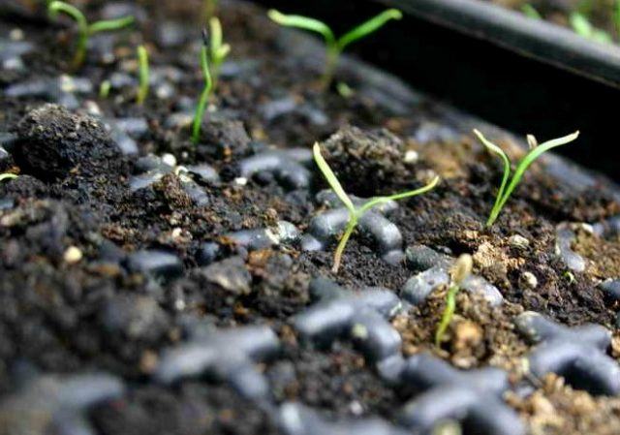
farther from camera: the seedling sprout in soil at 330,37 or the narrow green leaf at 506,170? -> seedling sprout in soil
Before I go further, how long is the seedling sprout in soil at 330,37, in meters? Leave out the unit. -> 0.030
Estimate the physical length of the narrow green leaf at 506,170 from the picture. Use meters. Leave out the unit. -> 0.017
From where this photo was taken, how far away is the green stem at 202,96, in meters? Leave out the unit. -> 0.253
